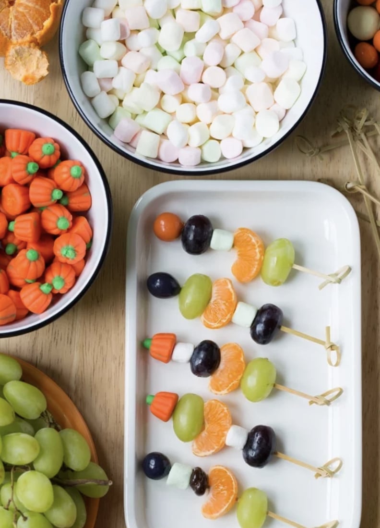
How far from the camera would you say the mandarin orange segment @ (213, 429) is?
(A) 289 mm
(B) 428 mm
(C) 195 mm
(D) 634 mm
D
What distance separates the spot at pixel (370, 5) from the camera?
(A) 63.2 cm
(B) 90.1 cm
A
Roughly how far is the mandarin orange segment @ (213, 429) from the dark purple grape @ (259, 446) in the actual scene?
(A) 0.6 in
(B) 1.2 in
B
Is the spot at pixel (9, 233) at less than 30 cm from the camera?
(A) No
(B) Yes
A
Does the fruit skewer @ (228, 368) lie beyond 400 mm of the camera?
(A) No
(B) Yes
B
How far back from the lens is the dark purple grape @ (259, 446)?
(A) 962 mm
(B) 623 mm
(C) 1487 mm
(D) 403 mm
B
